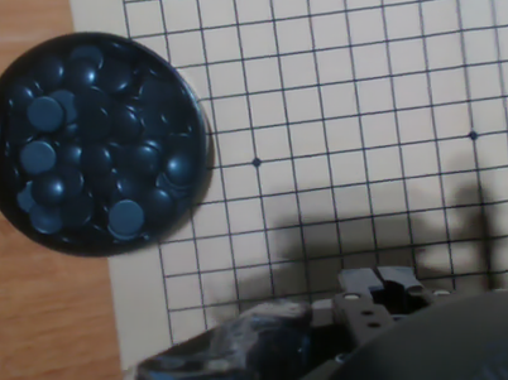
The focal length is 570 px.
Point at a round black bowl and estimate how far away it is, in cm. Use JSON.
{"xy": [94, 135], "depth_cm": 33.9}
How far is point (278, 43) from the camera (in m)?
0.373
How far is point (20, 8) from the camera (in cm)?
37.4
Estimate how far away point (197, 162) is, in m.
0.336
